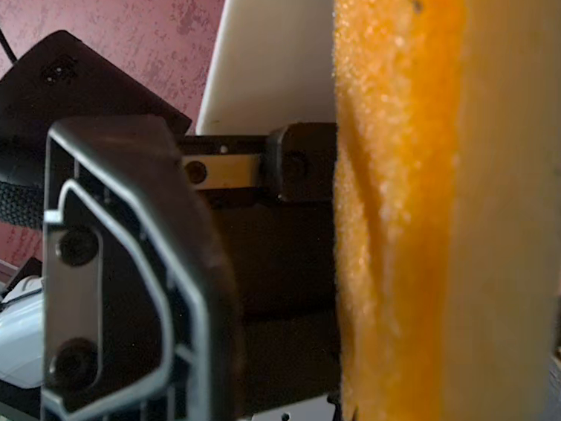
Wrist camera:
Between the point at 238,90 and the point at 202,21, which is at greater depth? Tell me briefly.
the point at 202,21

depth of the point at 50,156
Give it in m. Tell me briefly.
Around 0.116 metres.

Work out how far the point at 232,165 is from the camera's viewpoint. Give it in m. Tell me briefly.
0.148 metres or so.

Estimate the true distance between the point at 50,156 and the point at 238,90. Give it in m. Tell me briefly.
It's about 0.054 metres.

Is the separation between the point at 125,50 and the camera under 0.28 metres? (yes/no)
No.

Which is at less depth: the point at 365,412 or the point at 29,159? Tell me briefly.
Should be the point at 365,412.

